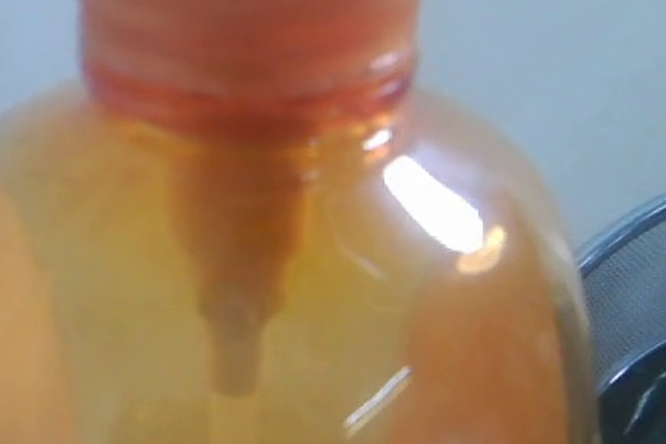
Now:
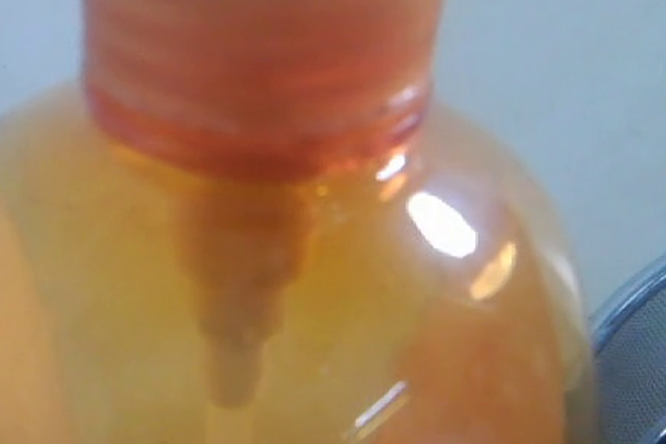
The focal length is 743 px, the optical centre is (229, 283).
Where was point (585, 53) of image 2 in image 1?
[572, 45]
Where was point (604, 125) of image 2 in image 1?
[589, 112]
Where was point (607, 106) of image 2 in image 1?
[592, 95]
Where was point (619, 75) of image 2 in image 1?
[605, 64]
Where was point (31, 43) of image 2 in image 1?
[38, 43]
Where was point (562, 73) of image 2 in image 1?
[550, 64]
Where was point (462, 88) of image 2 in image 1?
[454, 81]
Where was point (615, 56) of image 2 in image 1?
[601, 47]
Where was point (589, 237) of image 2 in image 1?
[573, 218]
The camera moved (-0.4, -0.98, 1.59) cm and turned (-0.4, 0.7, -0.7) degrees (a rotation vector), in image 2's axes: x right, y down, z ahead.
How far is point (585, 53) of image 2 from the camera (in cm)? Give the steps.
Same point in image 1: (572, 45)
Lens distortion: small
With the camera's turn undone = (572, 45) rotated by (0.4, -0.7, 0.7) degrees = (565, 45)
Shift in x = 565 - 585 = -20 px
Pixels from centre = 565 - 229 = 336 px
Depth = (focal length × move right - pixels from centre × move ahead) / shift = (743 × (-0.4) - 336 × 1.59) / (-20) = (-297.2 - 534.24) / (-20) = -831.44 / (-20) = 41.6 cm
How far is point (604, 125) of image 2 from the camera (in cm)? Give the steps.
Same point in image 1: (589, 112)
Lens distortion: small
With the camera's turn undone = (589, 112) rotated by (0.4, -0.7, 0.7) degrees = (581, 112)
Shift in x = 581 - 604 = -23 px
Pixels from centre = 581 - 229 = 352 px
Depth = (focal length × move right - pixels from centre × move ahead) / shift = (743 × (-0.4) - 352 × 1.59) / (-23) = (-297.2 - 559.68) / (-23) = -856.88 / (-23) = 37.3 cm
